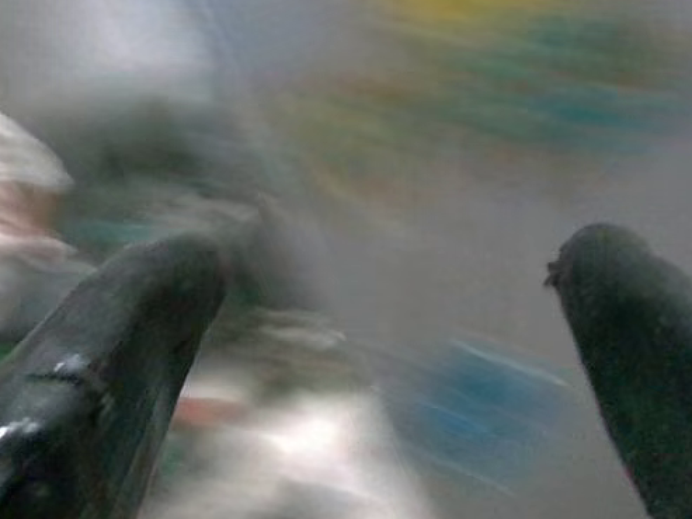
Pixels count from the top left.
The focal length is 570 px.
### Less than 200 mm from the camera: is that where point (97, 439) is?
Yes.

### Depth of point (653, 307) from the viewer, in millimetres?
74 mm.

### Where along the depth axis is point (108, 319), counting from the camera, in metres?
0.067 m.

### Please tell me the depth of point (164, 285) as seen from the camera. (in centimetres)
8.0 cm.

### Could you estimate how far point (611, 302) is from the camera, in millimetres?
85 mm.

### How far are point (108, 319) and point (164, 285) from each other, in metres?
0.013 m.

